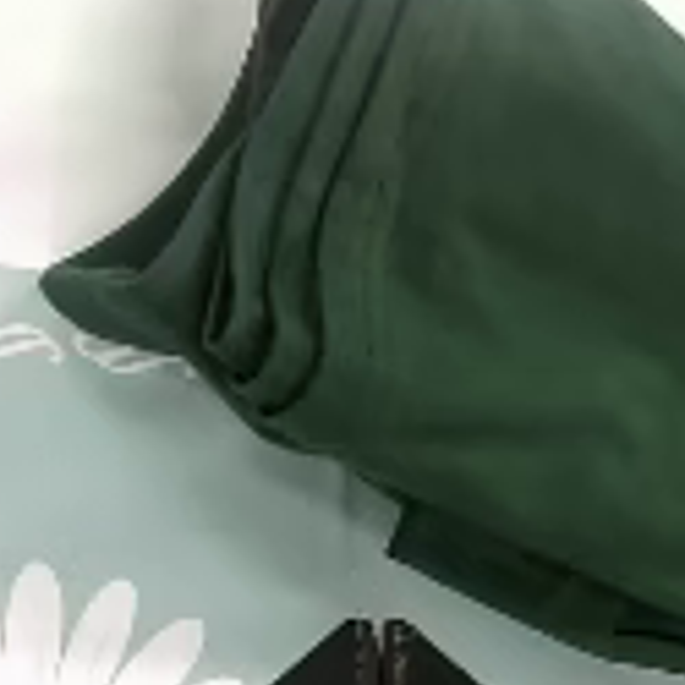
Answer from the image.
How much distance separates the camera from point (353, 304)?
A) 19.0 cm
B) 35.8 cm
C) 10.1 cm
B
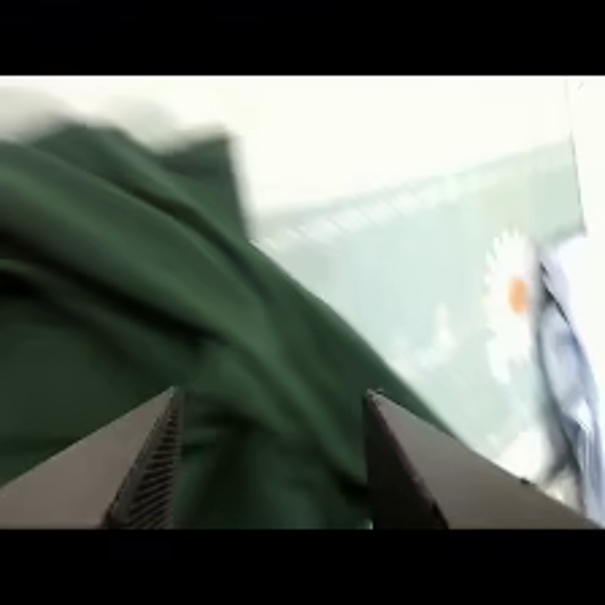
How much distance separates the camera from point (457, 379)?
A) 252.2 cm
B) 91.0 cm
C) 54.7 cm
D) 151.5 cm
C
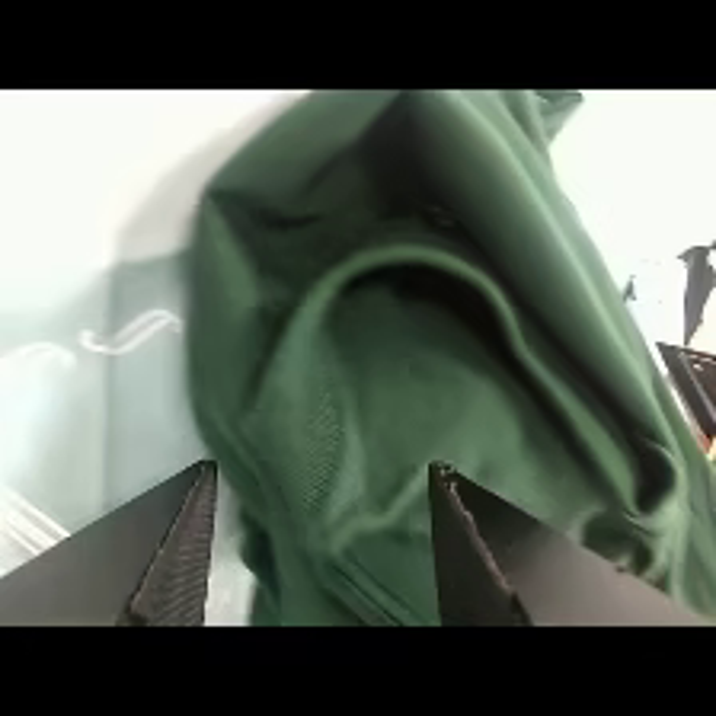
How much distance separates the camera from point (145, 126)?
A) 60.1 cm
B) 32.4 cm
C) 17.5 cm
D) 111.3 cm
C
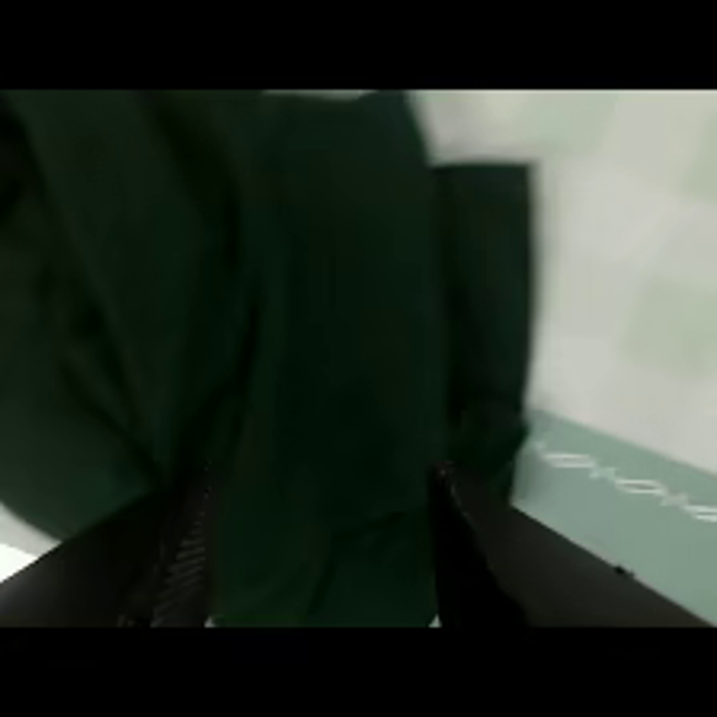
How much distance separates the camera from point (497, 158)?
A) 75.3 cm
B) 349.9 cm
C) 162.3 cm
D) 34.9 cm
D
